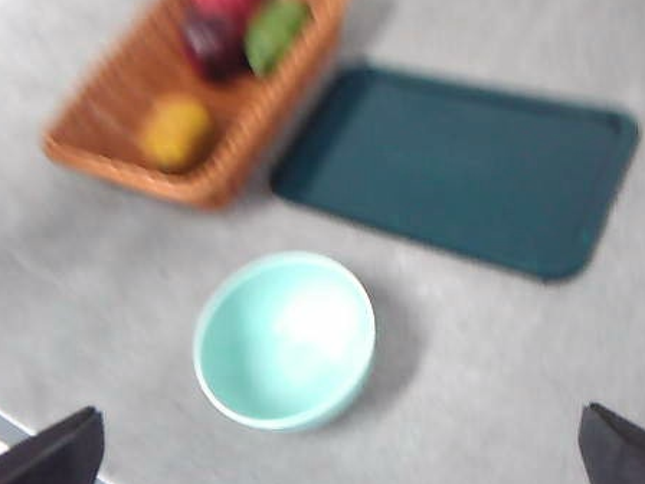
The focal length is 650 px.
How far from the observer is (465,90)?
1.861 ft

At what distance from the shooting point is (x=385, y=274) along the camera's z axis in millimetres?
488

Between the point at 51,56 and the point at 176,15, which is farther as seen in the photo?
the point at 51,56

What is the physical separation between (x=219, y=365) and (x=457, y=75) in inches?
13.07

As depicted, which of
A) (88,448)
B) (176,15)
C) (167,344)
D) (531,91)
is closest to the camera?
(88,448)

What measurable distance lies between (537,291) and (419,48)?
281mm

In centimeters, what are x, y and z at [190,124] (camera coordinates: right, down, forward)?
(-11.1, -9.9, 55.7)

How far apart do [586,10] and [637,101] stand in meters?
0.120

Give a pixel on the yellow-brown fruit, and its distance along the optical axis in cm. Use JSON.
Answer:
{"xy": [174, 131], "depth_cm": 55.5}

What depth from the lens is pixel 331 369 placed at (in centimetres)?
45.1

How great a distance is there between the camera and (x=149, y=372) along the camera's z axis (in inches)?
19.32

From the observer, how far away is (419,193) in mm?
517

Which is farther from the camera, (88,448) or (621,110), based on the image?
(621,110)

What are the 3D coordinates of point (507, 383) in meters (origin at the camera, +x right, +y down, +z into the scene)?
(0.120, 0.092, 0.416)

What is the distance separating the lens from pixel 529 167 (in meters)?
0.504

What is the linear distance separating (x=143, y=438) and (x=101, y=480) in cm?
3.8

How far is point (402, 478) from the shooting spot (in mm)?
399

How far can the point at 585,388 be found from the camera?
401 mm
